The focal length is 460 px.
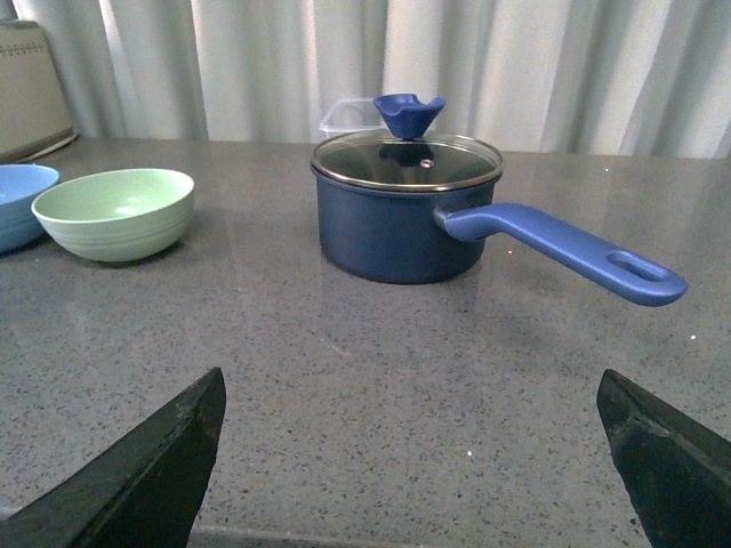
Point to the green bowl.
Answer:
(115, 212)

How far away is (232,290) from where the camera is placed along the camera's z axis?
385 millimetres

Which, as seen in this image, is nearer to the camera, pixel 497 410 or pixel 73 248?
pixel 497 410

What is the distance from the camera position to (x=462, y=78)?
2.420 ft

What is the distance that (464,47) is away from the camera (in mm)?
714

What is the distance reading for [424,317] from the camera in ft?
1.157

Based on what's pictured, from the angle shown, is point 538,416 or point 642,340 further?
point 642,340

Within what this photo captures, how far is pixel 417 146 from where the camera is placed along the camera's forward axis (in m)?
0.429

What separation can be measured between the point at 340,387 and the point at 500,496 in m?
0.111

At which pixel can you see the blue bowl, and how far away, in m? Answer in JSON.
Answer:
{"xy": [17, 204], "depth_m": 0.406}

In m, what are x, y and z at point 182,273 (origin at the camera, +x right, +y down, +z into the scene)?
(-0.166, -0.005, 0.409)

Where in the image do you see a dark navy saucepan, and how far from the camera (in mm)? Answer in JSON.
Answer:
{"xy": [406, 218], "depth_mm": 356}

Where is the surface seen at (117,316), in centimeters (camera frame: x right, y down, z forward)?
(-19.4, 2.9, 35.2)

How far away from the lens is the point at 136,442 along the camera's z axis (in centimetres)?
7.4

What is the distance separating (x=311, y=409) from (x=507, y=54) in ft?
2.129

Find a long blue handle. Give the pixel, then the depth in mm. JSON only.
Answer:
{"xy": [565, 250], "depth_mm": 245}

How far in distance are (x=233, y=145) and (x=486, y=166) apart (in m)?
0.531

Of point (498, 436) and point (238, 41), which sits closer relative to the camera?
point (498, 436)

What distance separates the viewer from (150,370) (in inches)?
11.81

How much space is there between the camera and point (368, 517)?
214 millimetres

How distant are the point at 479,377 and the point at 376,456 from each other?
92 mm
